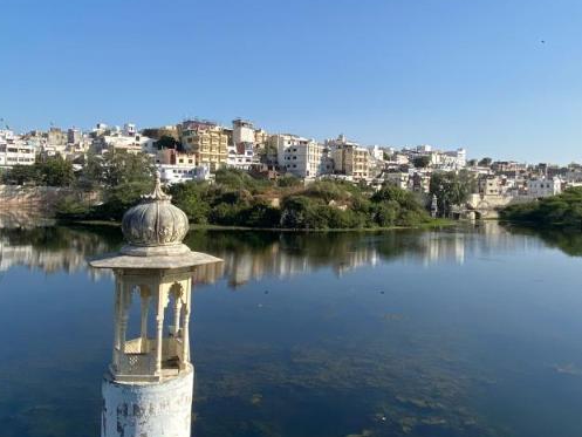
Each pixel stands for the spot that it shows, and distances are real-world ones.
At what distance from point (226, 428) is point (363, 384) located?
398 centimetres

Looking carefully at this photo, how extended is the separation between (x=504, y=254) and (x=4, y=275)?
31547 millimetres

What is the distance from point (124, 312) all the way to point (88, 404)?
4843 millimetres

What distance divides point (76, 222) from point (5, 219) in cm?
700

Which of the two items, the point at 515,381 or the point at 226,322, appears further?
the point at 226,322

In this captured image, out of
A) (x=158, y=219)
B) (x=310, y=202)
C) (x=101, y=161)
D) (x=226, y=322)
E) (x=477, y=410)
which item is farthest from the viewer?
(x=101, y=161)

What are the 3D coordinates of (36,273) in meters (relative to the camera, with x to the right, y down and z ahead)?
(-12.03, 2.57, 32.36)

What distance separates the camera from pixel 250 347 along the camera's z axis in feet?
61.5

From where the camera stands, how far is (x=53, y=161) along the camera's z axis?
3193 inches

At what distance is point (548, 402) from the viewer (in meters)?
13.8

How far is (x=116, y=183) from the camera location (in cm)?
7232

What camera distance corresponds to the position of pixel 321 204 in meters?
60.2

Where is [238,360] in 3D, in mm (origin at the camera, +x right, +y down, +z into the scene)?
(-1291, 3734, 17417)

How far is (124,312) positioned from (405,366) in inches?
360

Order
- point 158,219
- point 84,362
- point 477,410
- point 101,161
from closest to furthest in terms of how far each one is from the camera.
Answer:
point 158,219
point 477,410
point 84,362
point 101,161

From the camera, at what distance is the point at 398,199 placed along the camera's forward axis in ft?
227

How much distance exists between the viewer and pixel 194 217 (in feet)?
200

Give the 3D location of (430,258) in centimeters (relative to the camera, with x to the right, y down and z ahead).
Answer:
(941, 261, 4152)

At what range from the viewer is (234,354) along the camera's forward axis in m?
18.0

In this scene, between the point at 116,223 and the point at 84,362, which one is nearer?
the point at 84,362

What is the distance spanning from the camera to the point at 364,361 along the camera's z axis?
56.6ft

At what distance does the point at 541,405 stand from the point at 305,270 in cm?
2184

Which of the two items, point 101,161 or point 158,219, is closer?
point 158,219
